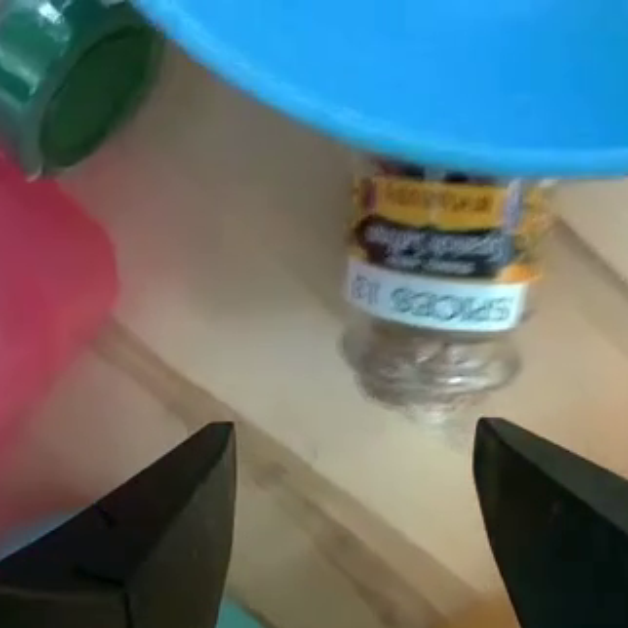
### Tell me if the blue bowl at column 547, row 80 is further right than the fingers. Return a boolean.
True

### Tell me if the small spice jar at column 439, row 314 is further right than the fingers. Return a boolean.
True

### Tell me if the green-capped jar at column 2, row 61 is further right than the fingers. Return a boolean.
False

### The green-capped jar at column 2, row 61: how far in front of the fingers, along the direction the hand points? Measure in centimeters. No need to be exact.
Estimated 3 cm.

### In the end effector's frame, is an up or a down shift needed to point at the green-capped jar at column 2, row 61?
Move up.

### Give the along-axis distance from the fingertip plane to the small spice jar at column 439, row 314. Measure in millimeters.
15 mm more.

